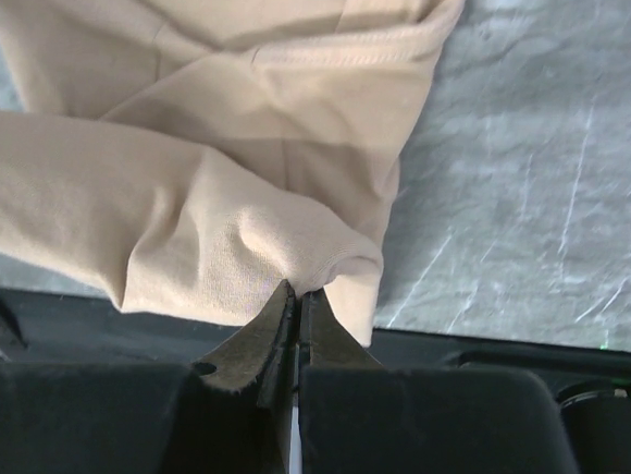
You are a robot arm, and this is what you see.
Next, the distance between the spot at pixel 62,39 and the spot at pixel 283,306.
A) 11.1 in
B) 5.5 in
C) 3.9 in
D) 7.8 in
D
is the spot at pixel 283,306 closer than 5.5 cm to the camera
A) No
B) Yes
A
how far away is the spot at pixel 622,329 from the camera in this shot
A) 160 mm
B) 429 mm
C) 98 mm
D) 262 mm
D
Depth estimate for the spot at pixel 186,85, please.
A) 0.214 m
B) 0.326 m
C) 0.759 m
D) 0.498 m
A
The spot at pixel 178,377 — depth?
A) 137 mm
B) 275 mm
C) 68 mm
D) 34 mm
D
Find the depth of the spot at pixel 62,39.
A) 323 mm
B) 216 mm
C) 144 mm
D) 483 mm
B
